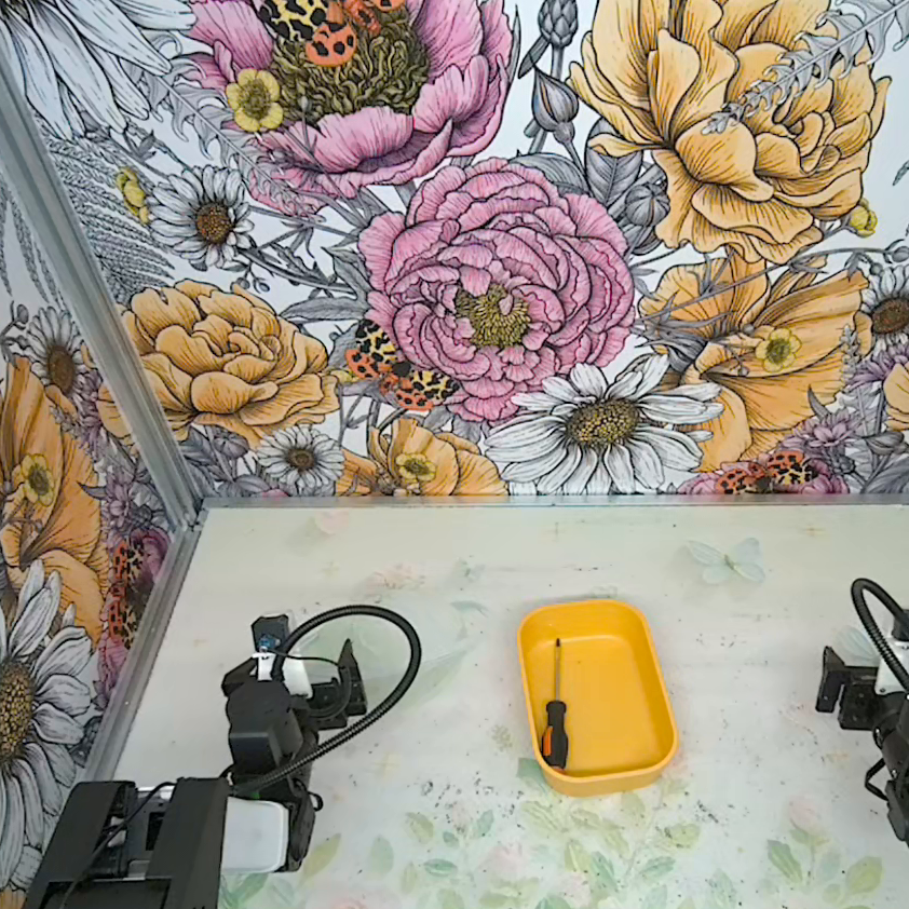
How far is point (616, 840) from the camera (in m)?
0.905
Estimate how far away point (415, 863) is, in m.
0.892
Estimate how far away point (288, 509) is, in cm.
125.4
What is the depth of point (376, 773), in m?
0.964
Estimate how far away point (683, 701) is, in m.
1.021
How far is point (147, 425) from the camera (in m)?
1.136
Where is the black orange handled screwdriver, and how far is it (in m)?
(555, 750), 0.948 m
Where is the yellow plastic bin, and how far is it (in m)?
(601, 660), 1.056 m
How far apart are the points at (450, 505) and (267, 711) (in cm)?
59.3
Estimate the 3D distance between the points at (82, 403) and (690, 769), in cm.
86.0
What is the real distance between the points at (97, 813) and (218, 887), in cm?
8.6
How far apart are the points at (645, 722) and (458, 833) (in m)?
0.258
